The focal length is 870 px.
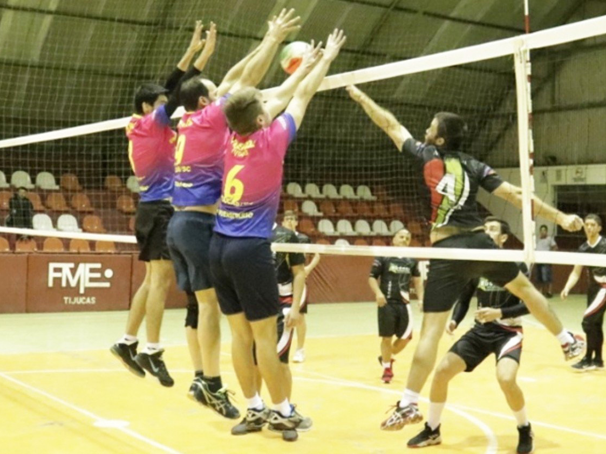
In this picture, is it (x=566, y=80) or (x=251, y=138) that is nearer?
(x=251, y=138)

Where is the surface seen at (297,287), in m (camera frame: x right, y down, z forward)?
(-0.05, 0.56, 8.10)

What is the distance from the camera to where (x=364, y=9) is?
63.8ft

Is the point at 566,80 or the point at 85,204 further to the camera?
the point at 566,80

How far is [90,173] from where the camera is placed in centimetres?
1893

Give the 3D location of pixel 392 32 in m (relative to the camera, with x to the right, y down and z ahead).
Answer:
(2.08, -4.52, 20.26)

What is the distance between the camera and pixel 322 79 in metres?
5.31

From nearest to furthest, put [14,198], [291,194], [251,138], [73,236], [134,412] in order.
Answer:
[251,138] → [134,412] → [73,236] → [14,198] → [291,194]

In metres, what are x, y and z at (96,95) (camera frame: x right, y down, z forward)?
(-4.35, -2.77, 18.44)

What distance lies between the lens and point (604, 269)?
10.00 m

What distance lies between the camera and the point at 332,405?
758 centimetres

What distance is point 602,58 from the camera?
21435mm

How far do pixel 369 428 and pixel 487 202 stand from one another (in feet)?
57.0

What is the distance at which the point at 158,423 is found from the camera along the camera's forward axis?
6716 millimetres

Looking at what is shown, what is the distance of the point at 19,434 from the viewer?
6.31 m

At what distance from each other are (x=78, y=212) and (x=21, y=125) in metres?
2.36

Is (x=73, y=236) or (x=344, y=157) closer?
(x=73, y=236)

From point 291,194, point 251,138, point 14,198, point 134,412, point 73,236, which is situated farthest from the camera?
point 291,194

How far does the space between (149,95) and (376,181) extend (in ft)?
53.0

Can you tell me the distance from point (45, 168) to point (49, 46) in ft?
9.21

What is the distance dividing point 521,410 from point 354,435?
1.24m

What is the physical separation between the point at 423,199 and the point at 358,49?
3.79 meters

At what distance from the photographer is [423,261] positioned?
16.7 metres
